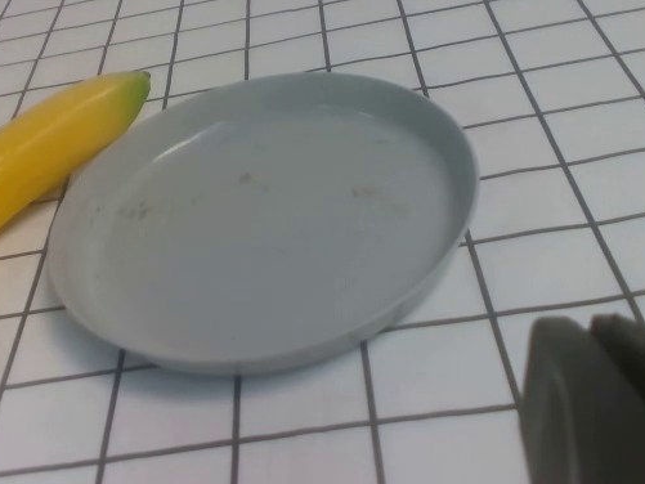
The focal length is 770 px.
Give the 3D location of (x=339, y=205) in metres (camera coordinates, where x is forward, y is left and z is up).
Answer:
(0.339, -0.007, 0.016)

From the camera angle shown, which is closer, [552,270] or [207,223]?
[552,270]

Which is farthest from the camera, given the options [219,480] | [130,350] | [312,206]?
[312,206]

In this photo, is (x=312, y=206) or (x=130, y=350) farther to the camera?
(x=312, y=206)

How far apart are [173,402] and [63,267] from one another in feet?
0.27

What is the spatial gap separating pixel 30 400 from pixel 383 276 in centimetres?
14.2

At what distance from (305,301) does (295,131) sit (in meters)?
0.12

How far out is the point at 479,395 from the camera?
26.2 centimetres

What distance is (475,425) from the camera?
0.833 feet

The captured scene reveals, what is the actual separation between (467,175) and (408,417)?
110 millimetres

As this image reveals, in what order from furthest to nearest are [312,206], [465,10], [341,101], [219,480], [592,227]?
[465,10]
[341,101]
[312,206]
[592,227]
[219,480]

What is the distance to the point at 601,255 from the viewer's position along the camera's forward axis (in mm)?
299

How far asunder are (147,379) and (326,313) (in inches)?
2.81

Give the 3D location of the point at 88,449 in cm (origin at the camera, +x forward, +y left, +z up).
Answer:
(26.9, 8.2, -7.3)

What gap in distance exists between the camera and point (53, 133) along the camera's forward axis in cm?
35.5

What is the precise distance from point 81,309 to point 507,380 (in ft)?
0.53

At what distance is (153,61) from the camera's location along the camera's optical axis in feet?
1.54

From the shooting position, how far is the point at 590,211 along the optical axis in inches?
12.49

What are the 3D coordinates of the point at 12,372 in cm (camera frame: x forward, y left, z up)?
(30.1, 12.2, -5.1)

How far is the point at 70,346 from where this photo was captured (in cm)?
30.6

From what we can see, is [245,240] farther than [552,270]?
Yes

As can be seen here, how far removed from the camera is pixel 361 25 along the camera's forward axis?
46.1 cm

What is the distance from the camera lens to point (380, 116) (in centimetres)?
37.8
